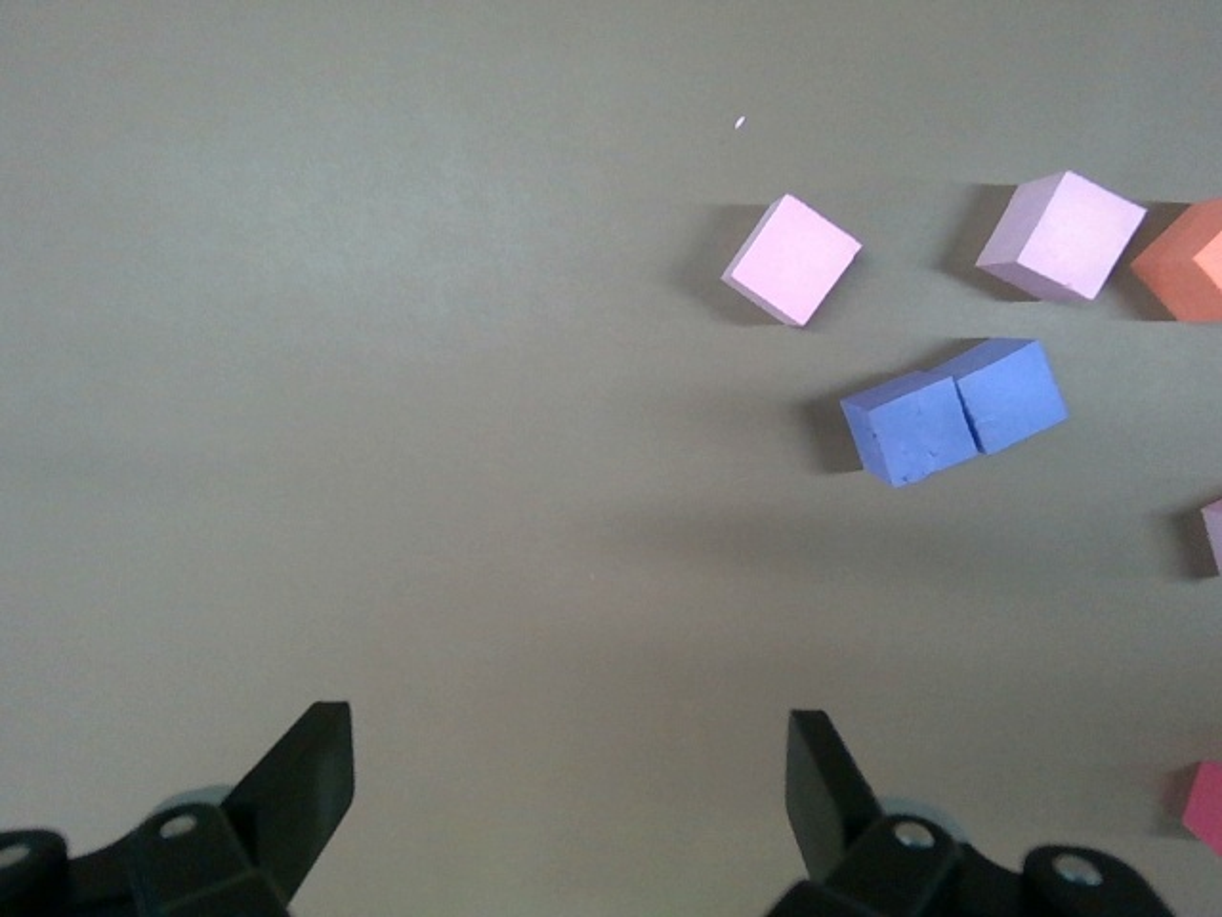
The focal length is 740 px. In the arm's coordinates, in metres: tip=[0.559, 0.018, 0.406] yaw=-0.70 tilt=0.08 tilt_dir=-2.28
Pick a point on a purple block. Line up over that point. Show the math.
Purple block: at (909, 428)
Spot straight below the gripper: (604, 459)
Gap right in the picture ≈ 0.209 m
Gap up in the picture ≈ 0.026 m
Picture right, in the arm's axes = (cos(yaw), sin(yaw)) = (cos(-0.70), sin(-0.70)) = (0.765, -0.644)
Picture up, in the arm's axes = (-sin(yaw), cos(yaw)) = (0.644, 0.765)
Move = gap right · picture right + gap up · picture up = 0.209 · (0.765, -0.644) + 0.026 · (0.644, 0.765) = (0.177, -0.115) m
Goal = tip + move = (0.559, 0.018) + (0.177, -0.115) = (0.736, -0.097) m
Length of the move = √(0.177² + (-0.115)²) = 0.211 m
Already lined up (within 0.02 m)? 0.211 ≥ 0.02, so no
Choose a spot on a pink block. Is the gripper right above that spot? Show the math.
Pink block: at (795, 256)
Spot straight below the gripper: (604, 459)
Gap right in the picture ≈ 0.128 m
Gap up in the picture ≈ 0.141 m
Picture right, in the arm's axes = (cos(yaw), sin(yaw)) = (cos(-0.70), sin(-0.70)) = (0.765, -0.644)
Picture up, in the arm's axes = (-sin(yaw), cos(yaw)) = (0.644, 0.765)
Move = gap right · picture right + gap up · picture up = 0.128 · (0.765, -0.644) + 0.141 · (0.644, 0.765) = (0.189, 0.025) m
Goal = tip + move = (0.559, 0.018) + (0.189, 0.025) = (0.748, 0.043) m
Length of the move = √(0.189² + 0.025²) = 0.191 m
Lined up (within 0.02 m)? 0.191 ≥ 0.02, so no
